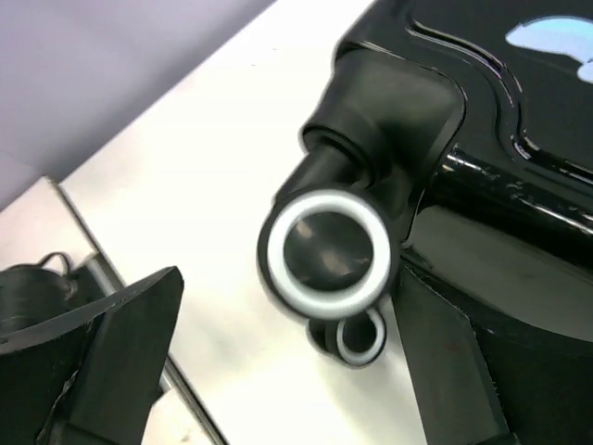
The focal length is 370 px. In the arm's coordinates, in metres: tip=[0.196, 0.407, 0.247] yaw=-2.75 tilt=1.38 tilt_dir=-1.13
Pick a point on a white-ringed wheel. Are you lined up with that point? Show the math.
White-ringed wheel: pixel (324, 251)
Going straight down, the gripper lands at: (285, 272)
Offset right in the picture ≈ 0.020 m
Offset up in the picture ≈ -0.002 m
Picture right, in the arm's axes = (cos(yaw), sin(yaw)) = (cos(-2.75), sin(-2.75)) = (-0.924, -0.382)
Picture up, in the arm's axes = (-sin(yaw), cos(yaw)) = (0.382, -0.924)
Move = offset right · picture right + offset up · picture up = 0.020 · (-0.924, -0.382) + (-0.002) · (0.382, -0.924) = (-0.019, -0.006) m
Goal = tip + move = (0.196, 0.407) + (-0.019, -0.006) = (0.177, 0.401) m
Length of the move = √((-0.019)² + (-0.006)²) = 0.01992 m
Lined up (within 0.02 m)? 0.01992 < 0.02, so yes
